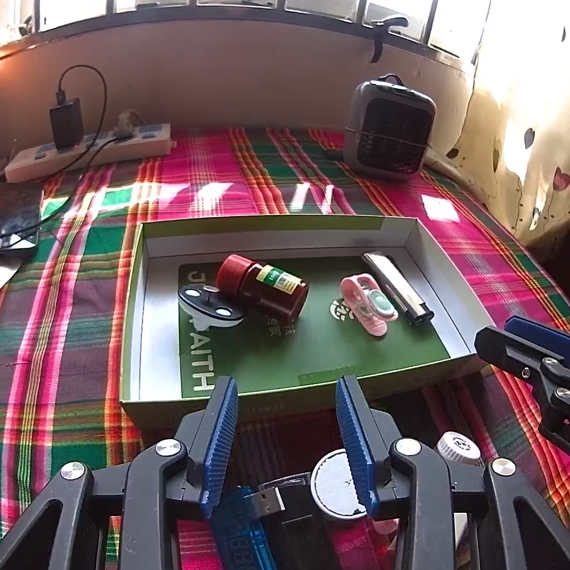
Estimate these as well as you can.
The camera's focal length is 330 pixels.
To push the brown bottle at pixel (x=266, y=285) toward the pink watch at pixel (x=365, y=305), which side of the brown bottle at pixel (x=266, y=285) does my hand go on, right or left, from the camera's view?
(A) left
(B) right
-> (A)
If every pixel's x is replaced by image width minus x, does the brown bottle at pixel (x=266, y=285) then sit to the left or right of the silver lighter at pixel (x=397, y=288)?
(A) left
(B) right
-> (B)
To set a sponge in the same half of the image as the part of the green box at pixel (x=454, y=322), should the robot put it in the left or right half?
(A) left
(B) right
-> (B)
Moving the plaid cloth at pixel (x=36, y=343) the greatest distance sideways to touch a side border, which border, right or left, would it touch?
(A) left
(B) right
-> (B)
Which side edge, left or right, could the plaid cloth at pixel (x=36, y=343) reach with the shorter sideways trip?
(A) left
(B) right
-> (A)
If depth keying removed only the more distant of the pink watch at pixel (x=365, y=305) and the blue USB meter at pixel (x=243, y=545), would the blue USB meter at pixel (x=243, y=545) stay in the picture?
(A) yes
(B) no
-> (A)
